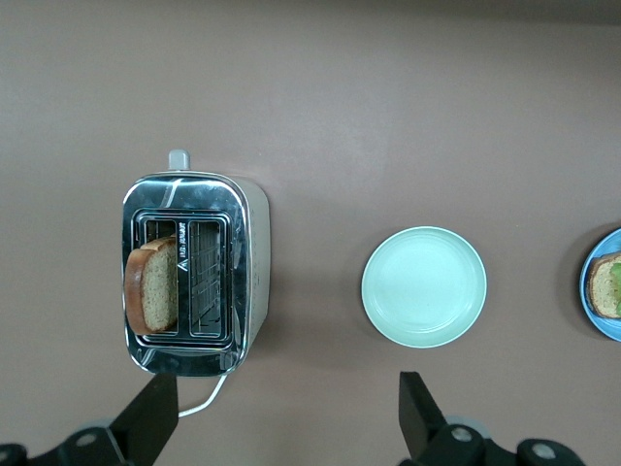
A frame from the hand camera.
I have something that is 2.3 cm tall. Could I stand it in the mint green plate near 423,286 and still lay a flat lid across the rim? No
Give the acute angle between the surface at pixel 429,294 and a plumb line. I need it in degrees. 89
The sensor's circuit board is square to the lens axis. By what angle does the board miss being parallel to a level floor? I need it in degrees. 6
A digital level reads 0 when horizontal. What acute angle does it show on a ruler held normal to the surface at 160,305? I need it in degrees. 12
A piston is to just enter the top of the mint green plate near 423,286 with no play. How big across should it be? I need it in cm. 18.4
